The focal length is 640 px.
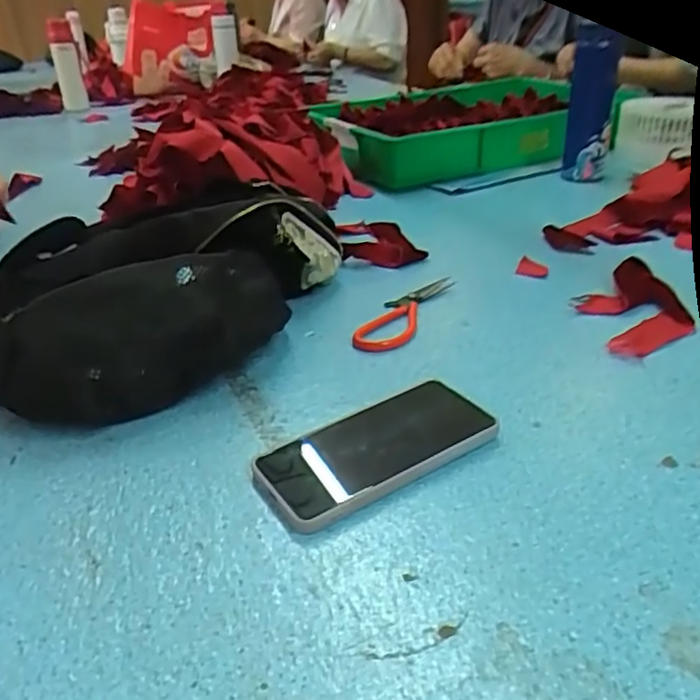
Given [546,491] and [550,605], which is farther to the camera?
[546,491]

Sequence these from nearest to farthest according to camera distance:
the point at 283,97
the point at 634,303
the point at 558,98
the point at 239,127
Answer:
1. the point at 634,303
2. the point at 239,127
3. the point at 558,98
4. the point at 283,97

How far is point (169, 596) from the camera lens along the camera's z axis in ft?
1.17

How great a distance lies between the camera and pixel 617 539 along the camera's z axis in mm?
372

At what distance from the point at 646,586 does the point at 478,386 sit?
19.9 cm

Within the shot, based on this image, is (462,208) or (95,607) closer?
(95,607)

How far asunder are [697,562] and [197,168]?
636mm

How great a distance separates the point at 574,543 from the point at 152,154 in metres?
0.71

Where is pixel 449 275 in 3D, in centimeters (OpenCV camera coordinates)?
(10.8, -8.1, 70.2)

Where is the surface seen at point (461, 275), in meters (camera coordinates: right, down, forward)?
(0.120, -0.081, 0.695)

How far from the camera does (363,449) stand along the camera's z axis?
1.434 ft

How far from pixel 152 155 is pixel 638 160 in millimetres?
689

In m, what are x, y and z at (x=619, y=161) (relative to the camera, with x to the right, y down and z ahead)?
(0.394, -0.275, 0.941)

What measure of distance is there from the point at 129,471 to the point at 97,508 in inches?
1.47

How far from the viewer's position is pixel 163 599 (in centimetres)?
35.6

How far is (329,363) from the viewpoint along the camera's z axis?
22.15 inches

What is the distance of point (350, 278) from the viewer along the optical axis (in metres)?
0.71

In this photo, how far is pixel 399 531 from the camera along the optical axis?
1.265 ft

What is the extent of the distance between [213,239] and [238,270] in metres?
0.04

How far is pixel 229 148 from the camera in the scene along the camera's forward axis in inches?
31.72

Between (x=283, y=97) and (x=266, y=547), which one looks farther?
(x=283, y=97)

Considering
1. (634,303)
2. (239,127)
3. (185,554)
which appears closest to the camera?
(185,554)

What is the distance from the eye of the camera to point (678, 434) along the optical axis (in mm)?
445
